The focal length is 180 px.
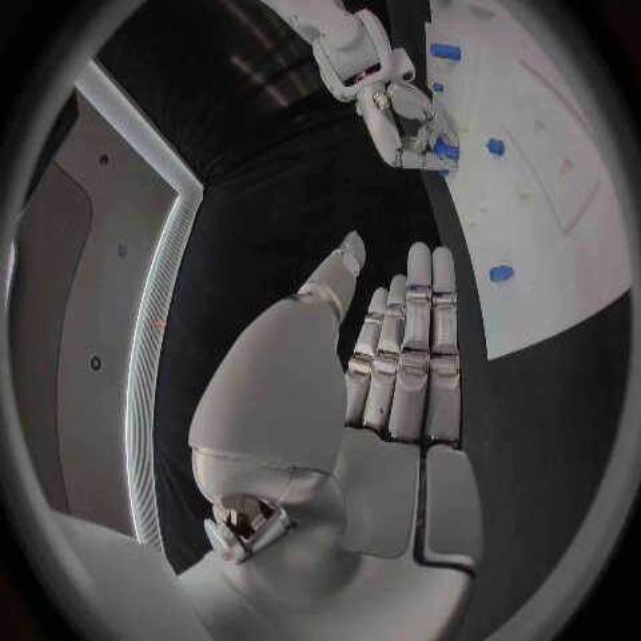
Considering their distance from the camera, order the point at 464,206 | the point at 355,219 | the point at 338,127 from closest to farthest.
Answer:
the point at 464,206 → the point at 355,219 → the point at 338,127

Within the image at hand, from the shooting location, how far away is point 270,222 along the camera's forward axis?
3.253 feet

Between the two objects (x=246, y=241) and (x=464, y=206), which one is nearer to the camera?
(x=464, y=206)

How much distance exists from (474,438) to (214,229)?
64.62 inches

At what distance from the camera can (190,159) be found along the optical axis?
3.907 feet

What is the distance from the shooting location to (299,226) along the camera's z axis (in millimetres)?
910

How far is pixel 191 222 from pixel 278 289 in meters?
1.30

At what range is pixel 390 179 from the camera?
80.9cm

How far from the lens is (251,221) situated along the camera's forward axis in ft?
3.45

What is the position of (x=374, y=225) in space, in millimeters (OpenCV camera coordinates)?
(236, -355, 775)

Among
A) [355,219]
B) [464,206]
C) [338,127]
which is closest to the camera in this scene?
[464,206]

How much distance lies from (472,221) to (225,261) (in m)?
1.22

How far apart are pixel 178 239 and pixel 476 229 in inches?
73.97

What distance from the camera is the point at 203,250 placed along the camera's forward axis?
1163 mm

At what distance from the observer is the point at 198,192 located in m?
1.40

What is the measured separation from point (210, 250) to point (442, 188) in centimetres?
138.1

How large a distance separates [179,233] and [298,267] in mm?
1302

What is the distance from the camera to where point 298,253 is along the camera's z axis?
868mm

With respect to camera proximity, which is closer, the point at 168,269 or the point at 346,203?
the point at 346,203

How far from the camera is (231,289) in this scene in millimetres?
955

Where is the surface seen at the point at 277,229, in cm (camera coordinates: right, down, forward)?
(-26.5, -41.8, 95.9)

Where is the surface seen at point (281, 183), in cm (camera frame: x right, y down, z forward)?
(-28.6, -73.7, 106.3)

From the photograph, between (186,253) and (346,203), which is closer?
(346,203)
